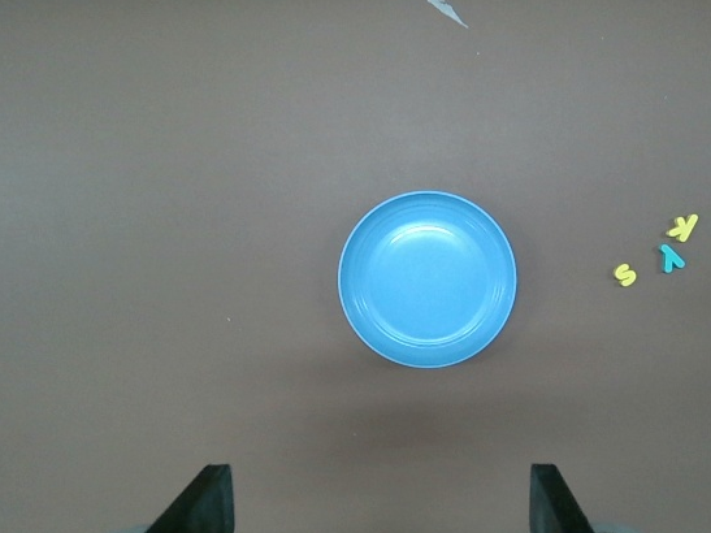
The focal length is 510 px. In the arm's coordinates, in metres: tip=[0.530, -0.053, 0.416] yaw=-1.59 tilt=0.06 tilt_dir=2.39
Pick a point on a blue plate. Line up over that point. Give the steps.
Blue plate: at (426, 267)
Where the gripper would land: (420, 292)
Error right in the picture ≈ 0.008 m
Error up in the picture ≈ 0.028 m
Picture right, in the arm's axes = (cos(yaw), sin(yaw)) = (cos(-1.59), sin(-1.59)) = (-0.019, -1.000)
Picture up, in the arm's axes = (-sin(yaw), cos(yaw)) = (1.000, -0.019)
Move = error right × picture right + error up × picture up = 0.008 × (-0.019, -1.000) + 0.028 × (1.000, -0.019) = (0.028, -0.009) m
Goal = tip + move = (0.530, -0.053) + (0.028, -0.009) = (0.558, -0.062) m
Length of the move = √(0.028² + (-0.009)²) = 0.029 m
Lined up before the move (within 0.02 m)? 0.029 ≥ 0.02, so no
